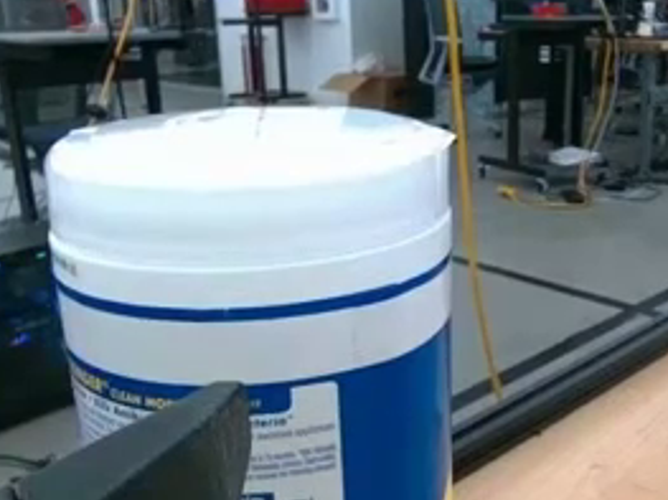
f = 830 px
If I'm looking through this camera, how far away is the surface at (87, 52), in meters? 2.510 m
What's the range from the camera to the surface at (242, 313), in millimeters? 184 mm
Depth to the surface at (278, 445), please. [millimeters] 196 mm
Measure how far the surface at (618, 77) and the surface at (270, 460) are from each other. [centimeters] 479.5 cm
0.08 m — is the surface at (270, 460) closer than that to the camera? No
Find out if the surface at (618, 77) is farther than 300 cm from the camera Yes
